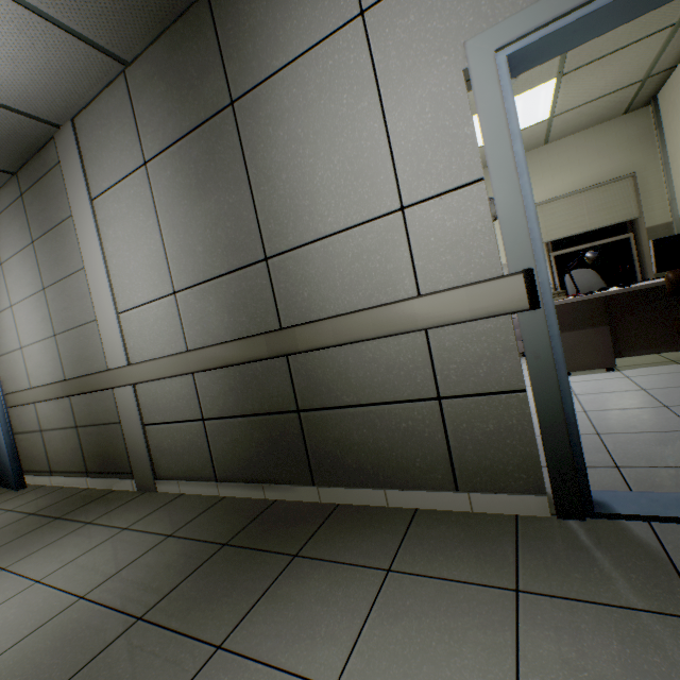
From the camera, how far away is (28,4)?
1992 millimetres

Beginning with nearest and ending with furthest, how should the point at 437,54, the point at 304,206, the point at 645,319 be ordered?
the point at 437,54, the point at 304,206, the point at 645,319

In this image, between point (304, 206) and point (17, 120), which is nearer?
point (304, 206)

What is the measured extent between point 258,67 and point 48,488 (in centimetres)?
470

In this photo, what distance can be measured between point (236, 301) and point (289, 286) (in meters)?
0.46

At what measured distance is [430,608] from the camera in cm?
124

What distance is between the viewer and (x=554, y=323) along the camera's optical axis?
1501 mm

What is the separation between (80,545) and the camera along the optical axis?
230 cm

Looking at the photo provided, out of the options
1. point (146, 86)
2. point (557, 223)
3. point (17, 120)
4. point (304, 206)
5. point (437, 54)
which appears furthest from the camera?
point (557, 223)

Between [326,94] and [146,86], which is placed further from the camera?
[146,86]

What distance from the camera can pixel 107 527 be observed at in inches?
98.1

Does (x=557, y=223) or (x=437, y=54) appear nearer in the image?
(x=437, y=54)

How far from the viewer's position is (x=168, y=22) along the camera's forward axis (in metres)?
2.26

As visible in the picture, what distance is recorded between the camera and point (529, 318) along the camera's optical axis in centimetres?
152

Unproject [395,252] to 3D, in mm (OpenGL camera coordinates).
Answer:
(294, 463, -1794)

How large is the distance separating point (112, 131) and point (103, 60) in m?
0.46

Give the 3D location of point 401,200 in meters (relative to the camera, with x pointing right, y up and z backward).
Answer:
(0.31, 0.72, -1.75)

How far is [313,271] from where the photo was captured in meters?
2.03

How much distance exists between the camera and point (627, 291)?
3498mm

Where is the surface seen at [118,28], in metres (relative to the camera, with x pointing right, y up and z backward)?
(-1.45, 2.04, -2.22)

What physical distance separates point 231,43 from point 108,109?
131 cm

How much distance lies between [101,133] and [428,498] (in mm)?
3649

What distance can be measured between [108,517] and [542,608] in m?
2.95
